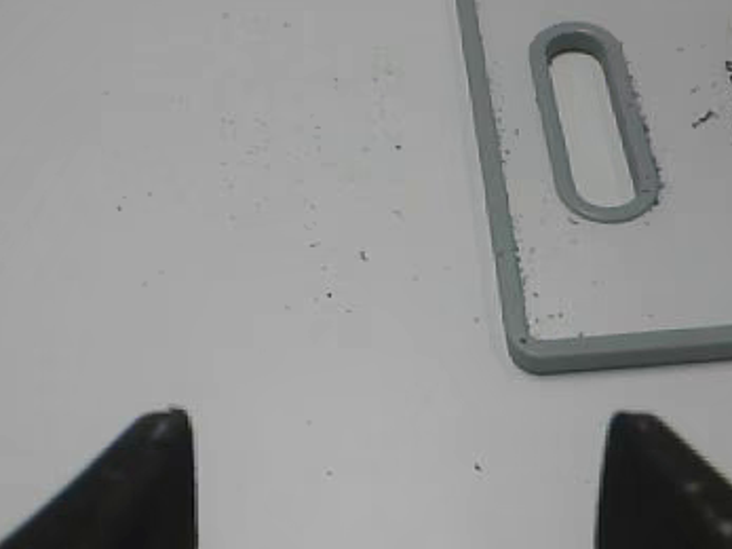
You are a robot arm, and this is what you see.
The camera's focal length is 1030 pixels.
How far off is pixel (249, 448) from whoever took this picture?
365mm

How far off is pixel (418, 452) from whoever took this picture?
358mm

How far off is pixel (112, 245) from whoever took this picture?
420mm

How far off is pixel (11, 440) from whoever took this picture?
376mm

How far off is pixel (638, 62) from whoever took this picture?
443mm

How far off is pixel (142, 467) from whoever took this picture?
102mm

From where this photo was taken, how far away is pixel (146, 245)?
419mm

